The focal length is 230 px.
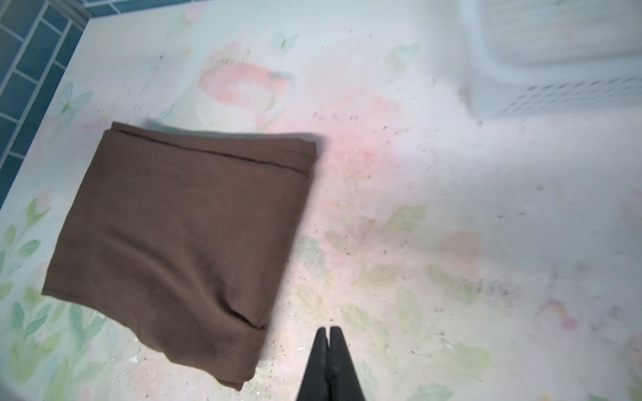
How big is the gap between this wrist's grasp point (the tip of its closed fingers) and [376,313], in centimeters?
16.6

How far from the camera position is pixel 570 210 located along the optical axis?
226mm

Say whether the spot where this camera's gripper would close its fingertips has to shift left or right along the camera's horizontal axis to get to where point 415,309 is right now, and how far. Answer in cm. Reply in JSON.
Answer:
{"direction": "right", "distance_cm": 9.3}

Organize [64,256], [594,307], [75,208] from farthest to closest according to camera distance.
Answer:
[75,208] → [64,256] → [594,307]

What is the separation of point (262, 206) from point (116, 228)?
21.4cm

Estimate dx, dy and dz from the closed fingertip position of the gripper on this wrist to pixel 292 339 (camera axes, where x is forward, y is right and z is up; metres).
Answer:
(0.160, -0.038, -0.086)

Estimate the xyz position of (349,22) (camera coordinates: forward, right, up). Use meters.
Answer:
(0.350, 0.036, 0.272)

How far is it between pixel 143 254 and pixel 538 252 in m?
0.446

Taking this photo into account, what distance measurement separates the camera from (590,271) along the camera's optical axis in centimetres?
21.1

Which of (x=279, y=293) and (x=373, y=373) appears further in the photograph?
(x=279, y=293)

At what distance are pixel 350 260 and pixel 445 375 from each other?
13.4cm

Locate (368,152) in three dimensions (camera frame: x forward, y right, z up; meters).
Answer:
(0.290, 0.055, 0.068)

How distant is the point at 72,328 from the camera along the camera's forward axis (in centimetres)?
32.5

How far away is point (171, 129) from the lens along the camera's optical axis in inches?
14.95

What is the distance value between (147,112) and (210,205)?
0.258 metres

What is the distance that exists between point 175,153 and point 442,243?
1.209 ft

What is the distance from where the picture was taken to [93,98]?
45.0 cm

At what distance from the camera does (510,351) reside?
21.0cm

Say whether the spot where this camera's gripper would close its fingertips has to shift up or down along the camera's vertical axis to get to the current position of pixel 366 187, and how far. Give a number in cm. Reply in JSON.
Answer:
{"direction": "up", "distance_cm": 7.6}

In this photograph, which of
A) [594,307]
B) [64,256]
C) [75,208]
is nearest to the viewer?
[594,307]

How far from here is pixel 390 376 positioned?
226mm

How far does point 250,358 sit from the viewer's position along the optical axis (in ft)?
0.735

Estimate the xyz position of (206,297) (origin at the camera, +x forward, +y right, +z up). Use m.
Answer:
(0.249, -0.133, -0.091)

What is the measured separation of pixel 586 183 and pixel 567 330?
0.137 meters

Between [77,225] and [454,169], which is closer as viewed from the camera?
[454,169]

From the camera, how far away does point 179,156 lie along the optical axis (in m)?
0.320

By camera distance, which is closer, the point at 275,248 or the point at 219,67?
the point at 275,248
